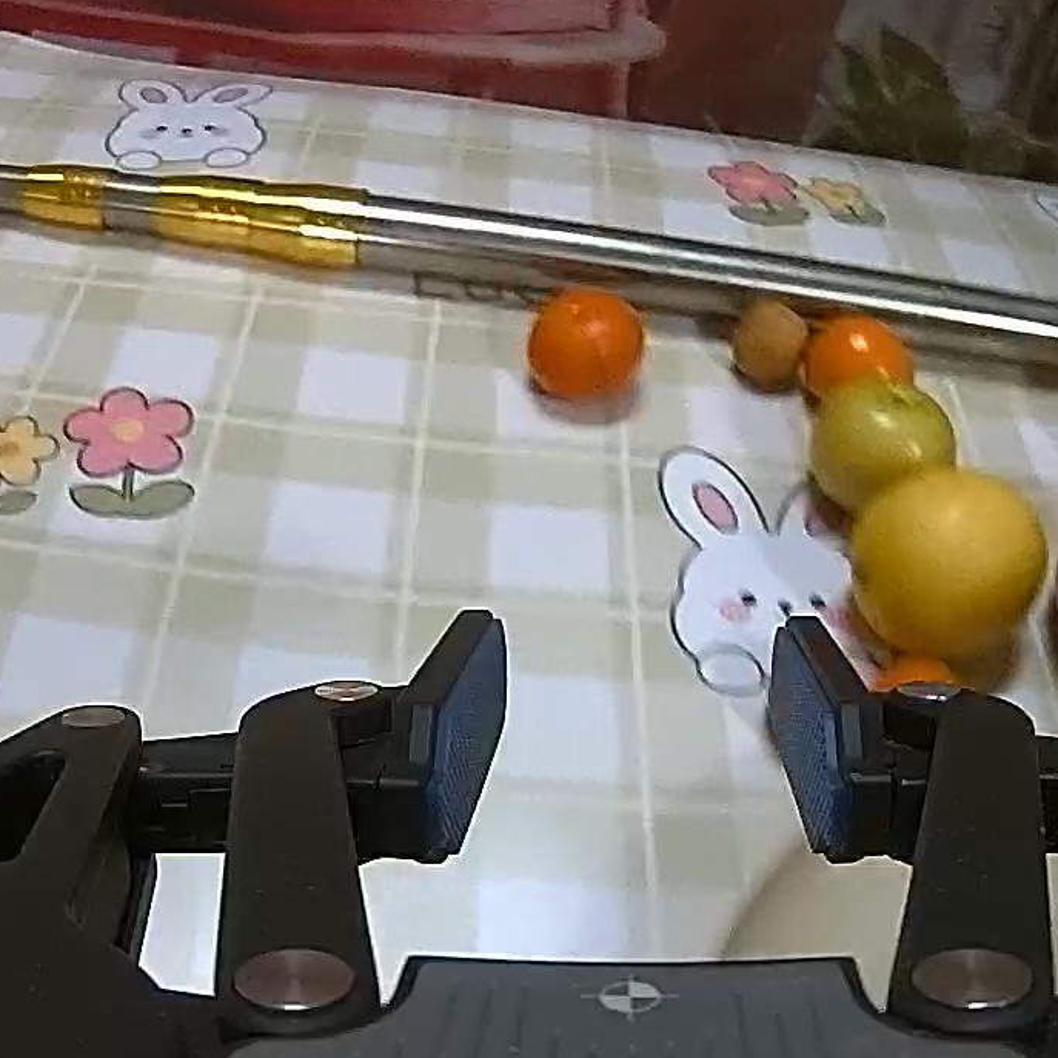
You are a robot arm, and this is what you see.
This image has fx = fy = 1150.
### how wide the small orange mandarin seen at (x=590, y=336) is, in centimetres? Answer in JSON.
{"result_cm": 4}

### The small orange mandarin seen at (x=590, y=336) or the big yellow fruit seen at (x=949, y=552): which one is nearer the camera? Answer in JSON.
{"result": "big yellow fruit"}

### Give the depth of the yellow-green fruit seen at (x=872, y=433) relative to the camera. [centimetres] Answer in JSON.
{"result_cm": 35}

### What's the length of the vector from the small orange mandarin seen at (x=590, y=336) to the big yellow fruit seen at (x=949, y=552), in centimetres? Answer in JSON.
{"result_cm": 14}

